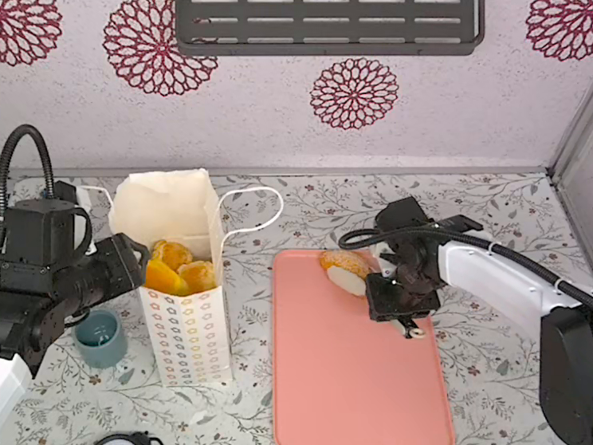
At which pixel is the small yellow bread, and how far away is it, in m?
(199, 276), 0.887 m
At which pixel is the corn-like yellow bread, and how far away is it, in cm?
(173, 254), 96.0 cm
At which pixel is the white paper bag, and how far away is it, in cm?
(151, 207), 90.4 cm
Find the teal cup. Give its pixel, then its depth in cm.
(102, 344), 90.6 cm
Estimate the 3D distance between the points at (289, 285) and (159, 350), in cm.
29.6
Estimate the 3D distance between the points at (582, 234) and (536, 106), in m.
0.277
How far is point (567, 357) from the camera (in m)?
0.510
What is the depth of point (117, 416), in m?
0.907
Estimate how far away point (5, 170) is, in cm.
55.7
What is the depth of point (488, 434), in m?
0.893
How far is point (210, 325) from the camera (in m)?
0.794
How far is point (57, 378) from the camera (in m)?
0.949
